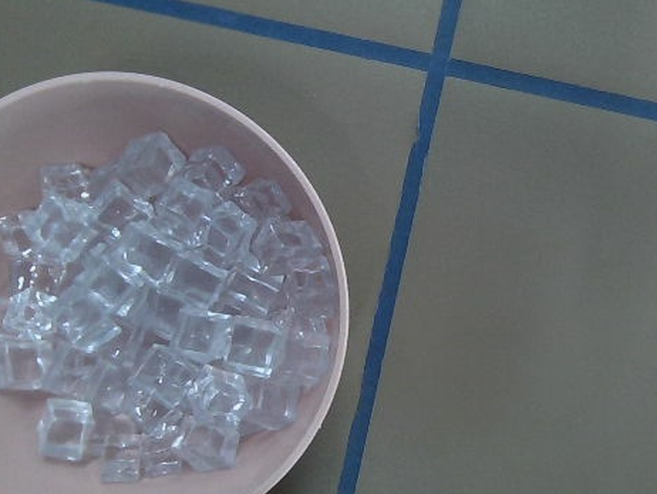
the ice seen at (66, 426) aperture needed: 1 inch
